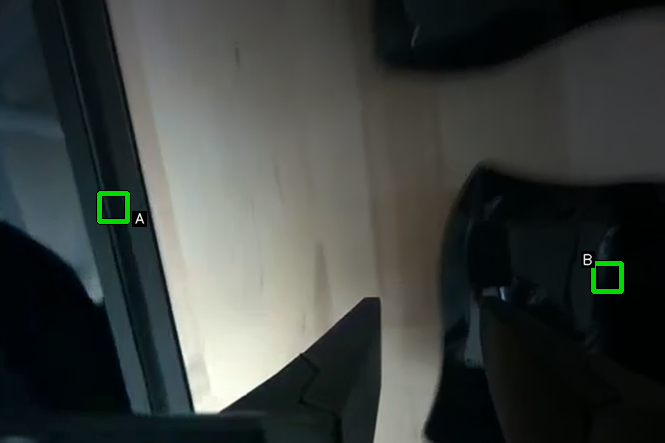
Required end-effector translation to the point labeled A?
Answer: Left: 10.0 cm, up: 1.9 cm and forward: 3.9 cm
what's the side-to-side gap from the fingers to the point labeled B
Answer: Right: 5.7 cm
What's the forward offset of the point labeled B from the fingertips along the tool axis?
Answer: 3.6 cm
